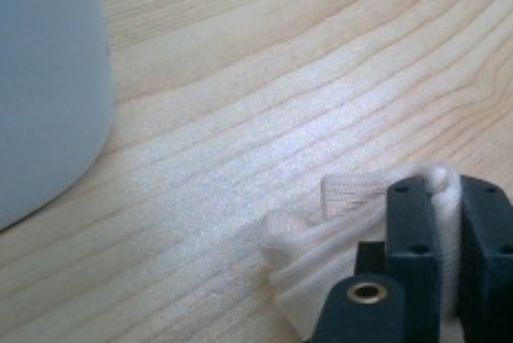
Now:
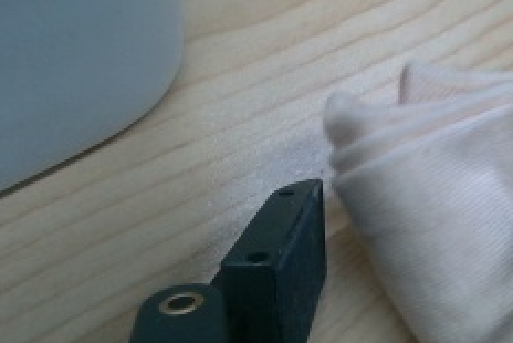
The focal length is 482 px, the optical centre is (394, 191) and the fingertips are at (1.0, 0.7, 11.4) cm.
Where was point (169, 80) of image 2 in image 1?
[99, 149]
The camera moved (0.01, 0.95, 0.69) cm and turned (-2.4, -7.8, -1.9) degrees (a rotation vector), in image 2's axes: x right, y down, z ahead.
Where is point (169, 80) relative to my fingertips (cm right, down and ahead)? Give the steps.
Match in image 1: (99, 149)
Lens distortion: small
Without the rotation = (99, 149) rotated by (2.4, 7.8, 1.9) degrees = (183, 124)
Disparity in y = 124 - 80 = 44 px
Pixels from centre = 124 - 191 = -67 px
Depth = (focal length · move down - pixels from centre · move ahead) / disparity = (482 · 0.95 - (-67) · 0.69) / 44 = (457.9 - (-46.23)) / 44 = 504.13 / 44 = 11.5 cm
Right of the camera = (x - centre x) · depth / focal length = (169 - 394) · 11.5 / 482 = -5.4 cm
Down from the camera = (y - centre y) · depth / focal length = (80 - 191) · 11.5 / 482 = -2.6 cm
Offset = (right, down, depth) - fingertips = (-5.4, -2.6, 11.5) - (1.0, 0.7, 11.4) = (-6.4, -3.3, 0.1) cm
Between the fingers? no
